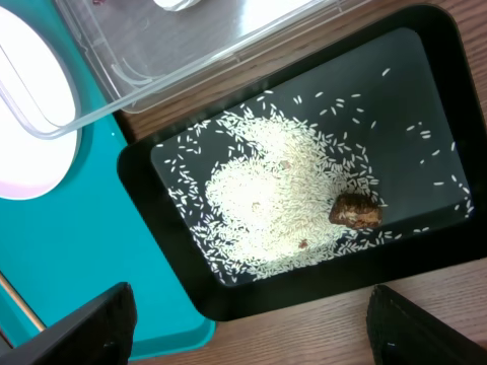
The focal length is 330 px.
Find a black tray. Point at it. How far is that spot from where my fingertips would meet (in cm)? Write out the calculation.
Where the fingertips would meet: at (249, 302), depth ≈ 9.5 cm
Black tray: at (425, 92), depth ≈ 24.7 cm
Forward = object depth − fingertip depth = 24.7 − 9.5 = 15.2 cm
Right of the fingertips ≈ 13.3 cm
Down from the fingertips ≈ -10.2 cm
Total distance = √(forward² + right² + down²) = √(15.2² + 13.3² + (-10.2)²) = 22.6 cm
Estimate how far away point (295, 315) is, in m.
0.344
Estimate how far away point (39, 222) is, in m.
0.373
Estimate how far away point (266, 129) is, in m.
0.281
